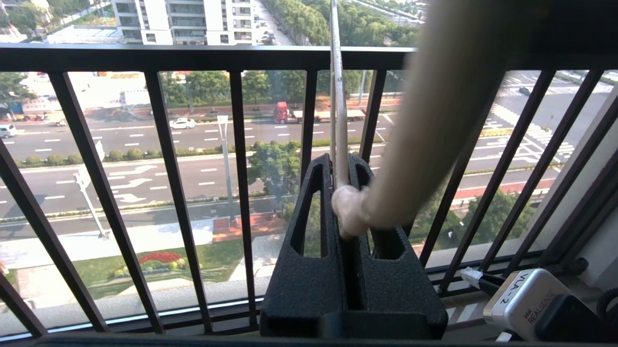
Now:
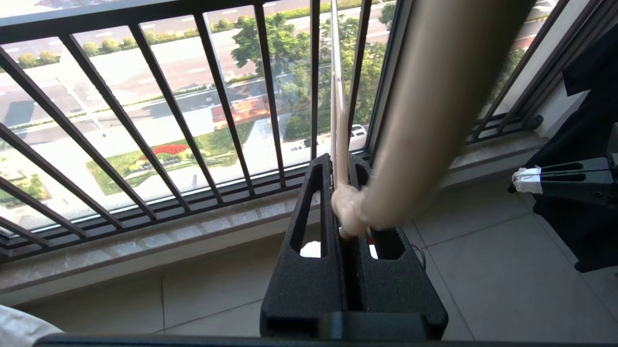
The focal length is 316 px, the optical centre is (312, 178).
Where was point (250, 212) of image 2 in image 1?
out of view
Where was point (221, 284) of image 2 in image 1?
out of view
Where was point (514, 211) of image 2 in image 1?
out of view
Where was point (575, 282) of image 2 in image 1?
out of view
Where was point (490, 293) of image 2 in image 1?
out of view
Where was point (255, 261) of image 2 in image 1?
out of view
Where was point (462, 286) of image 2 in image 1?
out of view
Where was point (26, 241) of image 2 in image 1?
out of view
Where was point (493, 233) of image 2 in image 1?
out of view
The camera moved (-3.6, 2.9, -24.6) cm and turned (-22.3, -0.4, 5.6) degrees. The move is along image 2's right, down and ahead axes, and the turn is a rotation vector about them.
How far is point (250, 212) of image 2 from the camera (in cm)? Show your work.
Same point in image 1: out of view, so can't triangulate
Depth ~ 110.6 cm
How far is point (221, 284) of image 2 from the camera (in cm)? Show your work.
Same point in image 1: out of view, so can't triangulate
Depth ~ 120.5 cm
